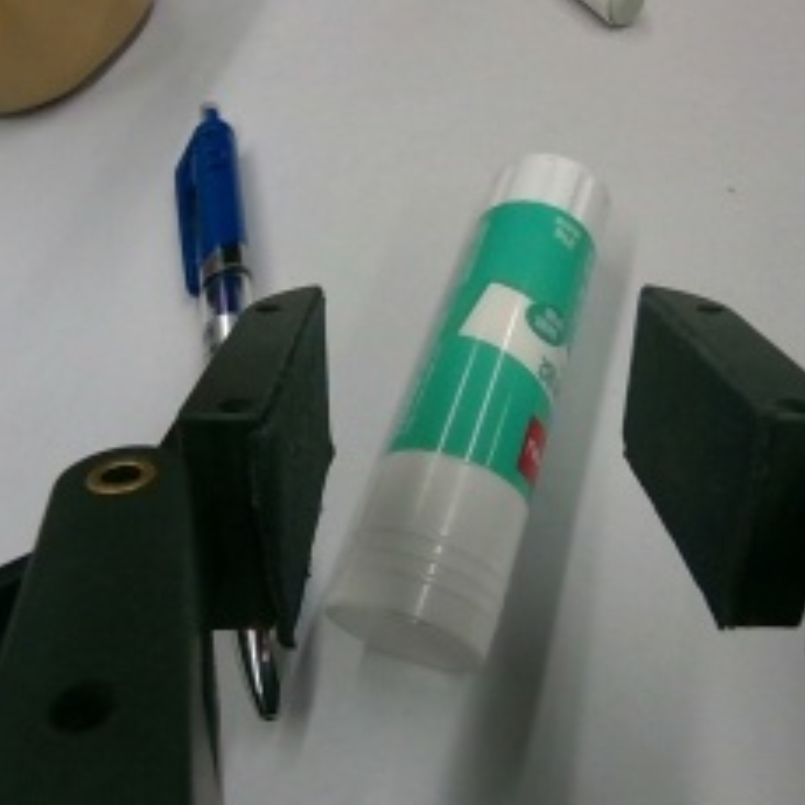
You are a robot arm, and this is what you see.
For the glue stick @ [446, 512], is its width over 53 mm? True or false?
false
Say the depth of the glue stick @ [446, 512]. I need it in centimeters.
11.4
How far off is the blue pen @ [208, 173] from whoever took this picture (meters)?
0.178
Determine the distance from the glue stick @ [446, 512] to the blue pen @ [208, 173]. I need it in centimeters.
10.9
